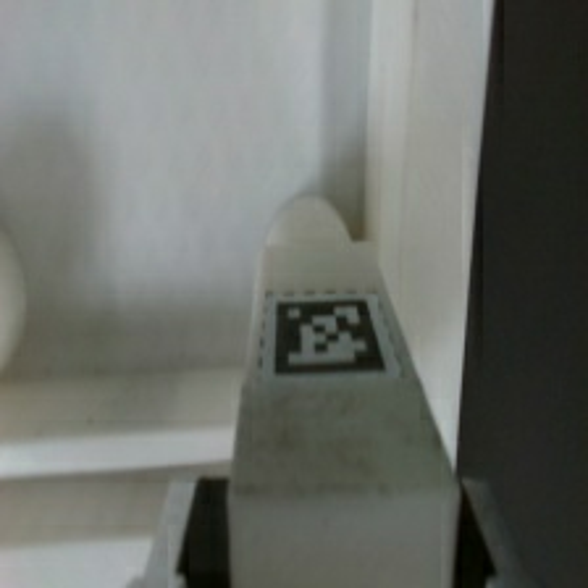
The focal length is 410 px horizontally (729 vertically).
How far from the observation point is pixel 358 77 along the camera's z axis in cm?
13.7

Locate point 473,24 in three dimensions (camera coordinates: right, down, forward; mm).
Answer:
(47, -40, 111)

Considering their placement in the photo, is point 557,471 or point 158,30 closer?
point 158,30

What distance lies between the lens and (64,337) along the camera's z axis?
0.489 feet

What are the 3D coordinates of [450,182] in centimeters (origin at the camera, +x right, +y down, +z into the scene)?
(4.3, -1.7, 11.9)

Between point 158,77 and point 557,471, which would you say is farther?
point 557,471

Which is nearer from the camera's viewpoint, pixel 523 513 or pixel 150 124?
pixel 150 124

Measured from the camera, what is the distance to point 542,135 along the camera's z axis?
145 millimetres

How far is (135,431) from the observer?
12.8cm

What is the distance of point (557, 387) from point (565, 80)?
6.7 cm

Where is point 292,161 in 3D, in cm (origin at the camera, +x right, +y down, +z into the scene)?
(-0.2, -2.5, 14.1)

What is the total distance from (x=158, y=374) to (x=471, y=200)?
0.362ft

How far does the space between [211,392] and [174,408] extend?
1.2 cm

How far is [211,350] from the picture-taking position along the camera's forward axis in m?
0.152

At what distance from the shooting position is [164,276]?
0.481ft

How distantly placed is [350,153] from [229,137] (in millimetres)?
41

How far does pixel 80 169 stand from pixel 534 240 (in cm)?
16.0

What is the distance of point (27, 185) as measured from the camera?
0.139 meters

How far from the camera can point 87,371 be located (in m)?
0.152

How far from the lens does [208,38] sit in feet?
0.437

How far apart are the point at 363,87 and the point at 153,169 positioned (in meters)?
0.072
